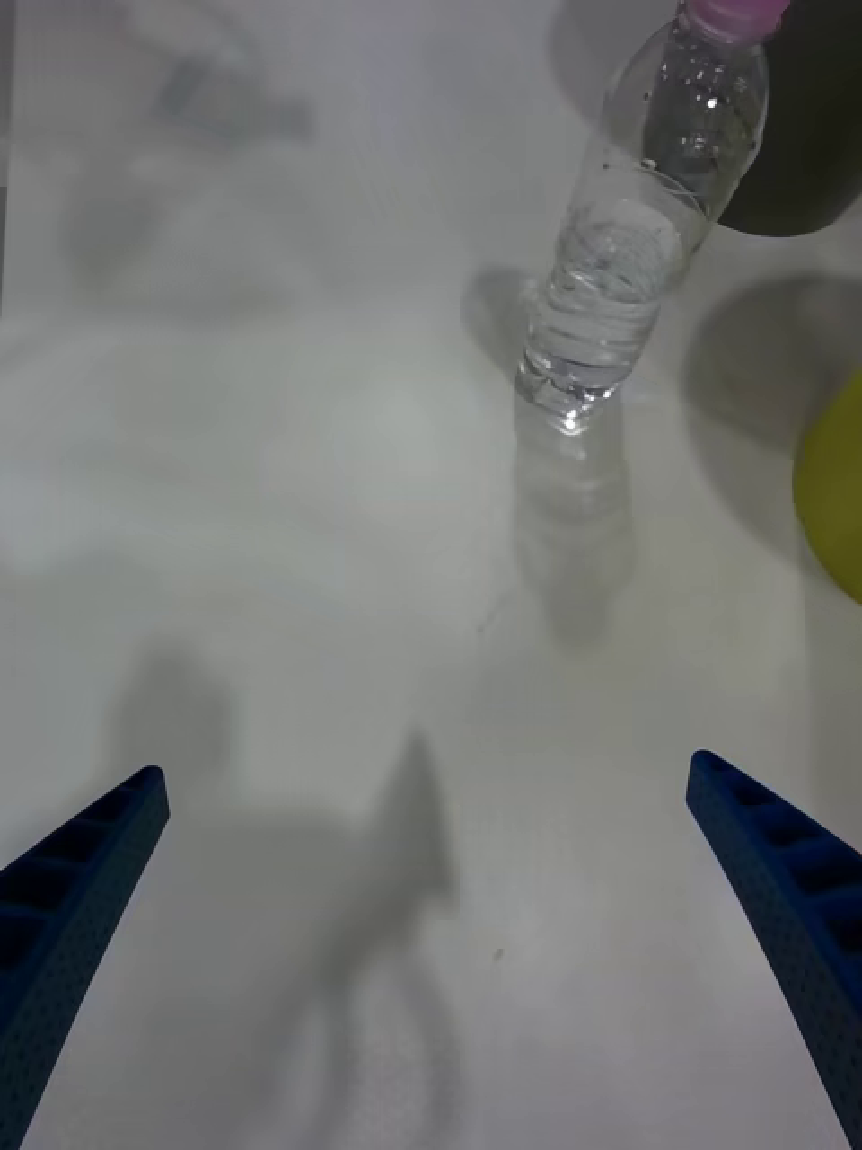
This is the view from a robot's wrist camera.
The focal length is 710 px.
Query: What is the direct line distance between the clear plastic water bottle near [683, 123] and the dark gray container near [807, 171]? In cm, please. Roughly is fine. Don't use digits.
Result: Twenty-three centimetres.
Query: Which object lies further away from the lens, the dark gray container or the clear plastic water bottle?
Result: The dark gray container.
